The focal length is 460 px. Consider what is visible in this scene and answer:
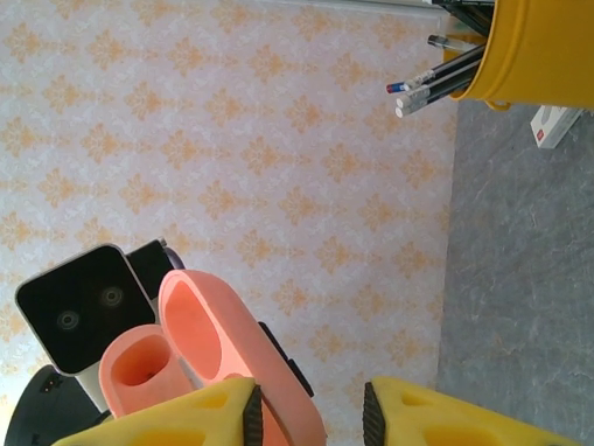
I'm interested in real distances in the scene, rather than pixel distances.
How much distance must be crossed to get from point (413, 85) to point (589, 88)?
120mm

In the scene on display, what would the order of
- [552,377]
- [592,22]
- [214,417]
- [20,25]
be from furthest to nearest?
[20,25] → [552,377] → [592,22] → [214,417]

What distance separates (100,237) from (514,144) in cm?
59.2

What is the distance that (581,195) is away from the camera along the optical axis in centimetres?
34.5

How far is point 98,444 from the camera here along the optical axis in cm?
6.4

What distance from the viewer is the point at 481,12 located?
1.018 ft

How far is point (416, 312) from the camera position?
0.721 metres

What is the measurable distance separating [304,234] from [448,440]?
64.7 centimetres

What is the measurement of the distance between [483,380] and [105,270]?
1.463 ft

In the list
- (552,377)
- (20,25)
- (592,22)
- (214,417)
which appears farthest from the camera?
(20,25)

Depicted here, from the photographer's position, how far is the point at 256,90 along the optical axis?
70.7 cm

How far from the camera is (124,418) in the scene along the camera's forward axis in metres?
0.072

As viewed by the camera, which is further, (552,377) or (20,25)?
(20,25)

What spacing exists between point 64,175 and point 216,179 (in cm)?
23.2

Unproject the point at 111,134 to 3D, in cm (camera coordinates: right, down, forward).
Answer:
(-28.4, -13.5, 70.6)

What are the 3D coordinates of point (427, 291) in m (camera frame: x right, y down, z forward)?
(0.209, 0.109, 0.720)

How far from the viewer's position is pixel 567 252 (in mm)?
358

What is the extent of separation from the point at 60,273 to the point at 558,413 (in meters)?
0.373

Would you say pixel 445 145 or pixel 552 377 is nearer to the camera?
pixel 552 377

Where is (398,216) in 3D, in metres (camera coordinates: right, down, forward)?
(0.160, -0.010, 0.716)

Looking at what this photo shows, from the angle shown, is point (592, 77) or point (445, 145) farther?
point (445, 145)

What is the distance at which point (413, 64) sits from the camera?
707 mm

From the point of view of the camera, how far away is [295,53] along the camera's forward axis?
705 millimetres
